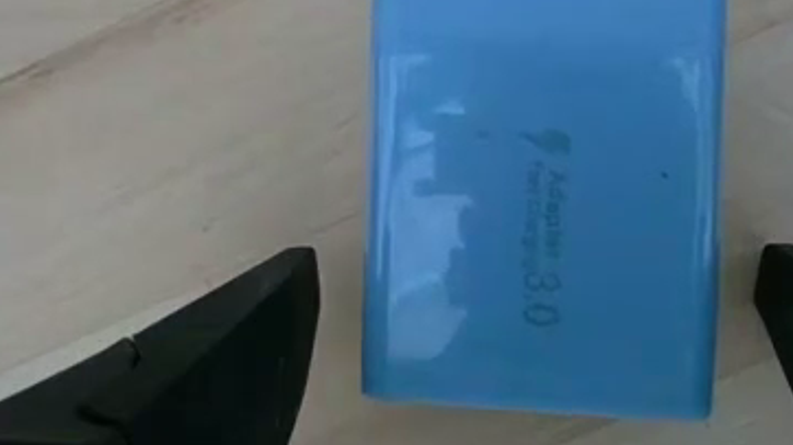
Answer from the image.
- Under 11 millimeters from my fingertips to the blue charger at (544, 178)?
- No
